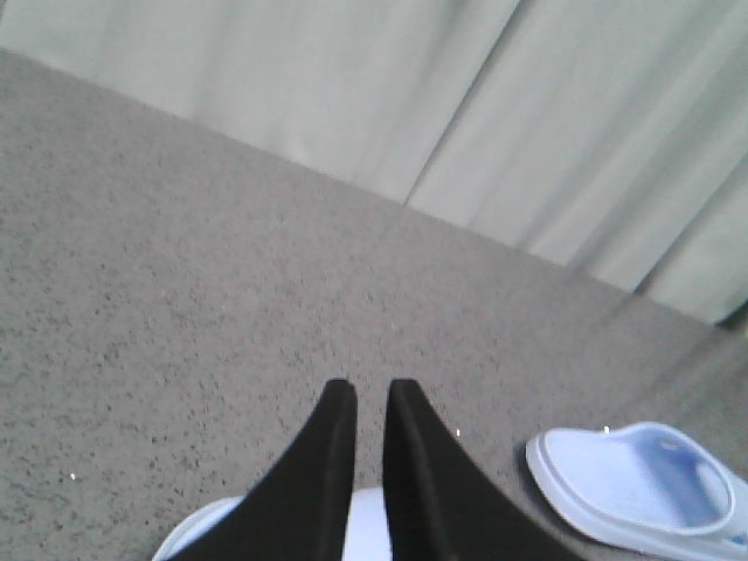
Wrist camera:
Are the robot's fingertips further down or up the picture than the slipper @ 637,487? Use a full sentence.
The robot's fingertips are further up in the picture.
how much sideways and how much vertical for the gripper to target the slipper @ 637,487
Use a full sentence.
To center the slipper @ 637,487 on the tool axis, the gripper moves 200 mm right and 242 mm down.
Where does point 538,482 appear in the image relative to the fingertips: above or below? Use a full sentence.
Point 538,482 appears below the fingertips in the image.
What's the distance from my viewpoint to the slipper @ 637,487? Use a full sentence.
The distance from the camera to the slipper @ 637,487 is 435 mm.
